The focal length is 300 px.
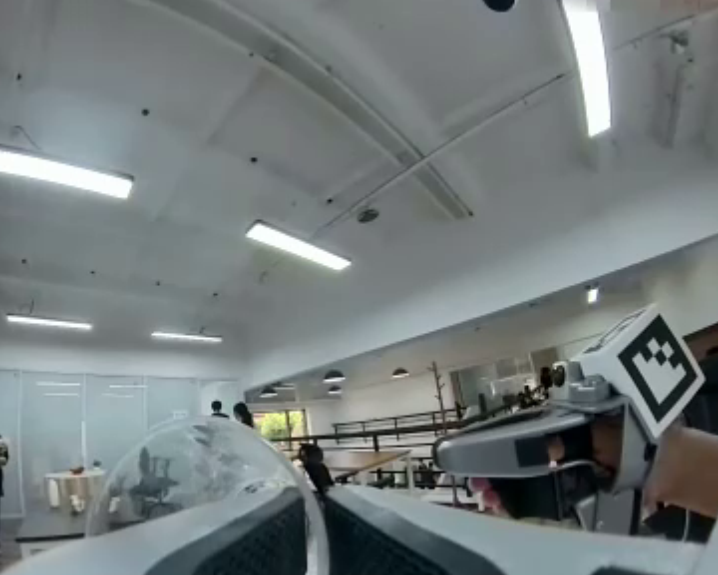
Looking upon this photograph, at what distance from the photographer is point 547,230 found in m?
3.150

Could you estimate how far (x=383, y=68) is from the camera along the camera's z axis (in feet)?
6.542

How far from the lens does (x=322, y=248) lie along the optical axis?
2.829m

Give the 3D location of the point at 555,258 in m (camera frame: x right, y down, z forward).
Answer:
(2.080, -0.363, 3.034)

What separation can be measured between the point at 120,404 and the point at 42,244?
9.216 ft

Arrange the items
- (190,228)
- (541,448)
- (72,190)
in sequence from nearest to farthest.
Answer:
(541,448), (72,190), (190,228)

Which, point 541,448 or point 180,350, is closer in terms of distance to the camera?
point 541,448

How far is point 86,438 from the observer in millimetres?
3142

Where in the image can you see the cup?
(182, 468)

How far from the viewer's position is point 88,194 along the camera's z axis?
2.333 metres

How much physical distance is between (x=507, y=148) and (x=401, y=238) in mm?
1773

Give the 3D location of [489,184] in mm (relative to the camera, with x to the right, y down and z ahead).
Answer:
(1501, -1204, 3424)

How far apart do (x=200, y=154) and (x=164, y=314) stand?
371.3cm

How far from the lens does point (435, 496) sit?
10.327 ft

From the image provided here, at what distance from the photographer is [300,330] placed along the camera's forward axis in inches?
201.06

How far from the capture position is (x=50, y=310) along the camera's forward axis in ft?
11.182

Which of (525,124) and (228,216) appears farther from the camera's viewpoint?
(228,216)

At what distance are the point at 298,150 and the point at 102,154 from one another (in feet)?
5.756
